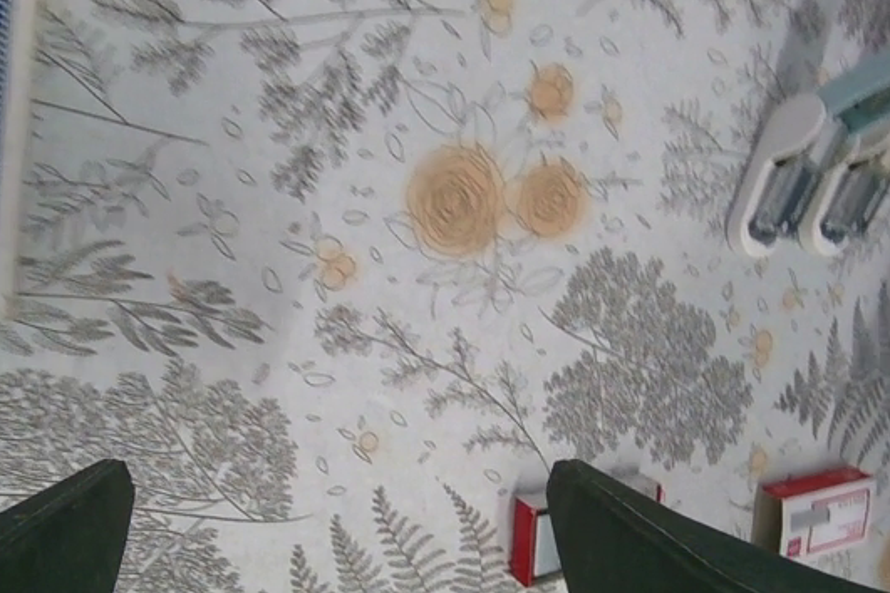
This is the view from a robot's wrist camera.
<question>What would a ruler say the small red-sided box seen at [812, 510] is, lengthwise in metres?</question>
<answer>It's 0.064 m long.</answer>
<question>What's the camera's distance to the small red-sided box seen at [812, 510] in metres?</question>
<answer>That's 0.352 m.</answer>
